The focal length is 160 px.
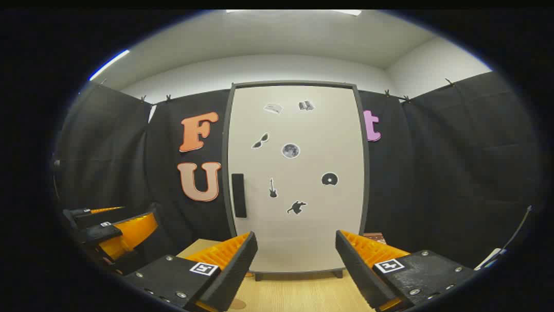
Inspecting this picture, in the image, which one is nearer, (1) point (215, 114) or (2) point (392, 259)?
(2) point (392, 259)

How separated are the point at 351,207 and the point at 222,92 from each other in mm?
1137

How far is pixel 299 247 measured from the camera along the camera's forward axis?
0.353 meters

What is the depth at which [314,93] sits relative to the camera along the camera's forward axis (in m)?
0.378

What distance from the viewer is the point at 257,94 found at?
1.293 ft

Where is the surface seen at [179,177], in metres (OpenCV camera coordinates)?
(-0.672, 0.130, 0.892)

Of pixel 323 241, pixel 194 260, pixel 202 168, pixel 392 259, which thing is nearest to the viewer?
pixel 392 259

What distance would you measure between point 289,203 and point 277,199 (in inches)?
1.33

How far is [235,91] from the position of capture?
402 millimetres

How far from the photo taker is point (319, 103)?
0.375 meters

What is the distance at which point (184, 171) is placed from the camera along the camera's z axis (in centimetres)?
90.2

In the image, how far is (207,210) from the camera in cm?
94.9

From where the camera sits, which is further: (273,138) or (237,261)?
(273,138)

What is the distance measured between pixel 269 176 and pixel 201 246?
73.3 centimetres

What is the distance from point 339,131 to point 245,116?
243mm

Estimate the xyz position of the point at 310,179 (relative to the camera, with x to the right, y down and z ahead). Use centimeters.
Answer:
(8.1, 6.2, 36.3)

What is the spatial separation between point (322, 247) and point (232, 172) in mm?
337

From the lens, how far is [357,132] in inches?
13.96

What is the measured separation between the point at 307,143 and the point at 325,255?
35.9 cm

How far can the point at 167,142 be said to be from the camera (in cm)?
84.8

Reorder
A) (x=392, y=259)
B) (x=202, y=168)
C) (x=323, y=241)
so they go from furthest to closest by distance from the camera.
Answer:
(x=202, y=168) > (x=323, y=241) > (x=392, y=259)

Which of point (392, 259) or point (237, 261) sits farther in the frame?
point (237, 261)

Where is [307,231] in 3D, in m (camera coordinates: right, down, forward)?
(0.078, 0.219, 0.354)
